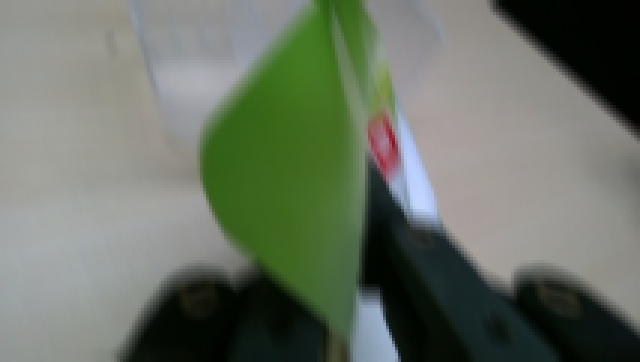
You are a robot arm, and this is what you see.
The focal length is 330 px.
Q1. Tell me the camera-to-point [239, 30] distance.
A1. Approximately 30.8 centimetres

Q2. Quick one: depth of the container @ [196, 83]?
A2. Approximately 27.8 centimetres

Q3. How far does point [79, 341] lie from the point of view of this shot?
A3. Approximately 15.6 centimetres

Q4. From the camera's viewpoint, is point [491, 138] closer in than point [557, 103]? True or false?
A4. True

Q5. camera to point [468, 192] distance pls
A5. Approximately 30.7 centimetres

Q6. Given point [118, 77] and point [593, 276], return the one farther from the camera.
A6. Point [593, 276]

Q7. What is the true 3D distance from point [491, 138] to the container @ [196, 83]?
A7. Approximately 31.9 centimetres

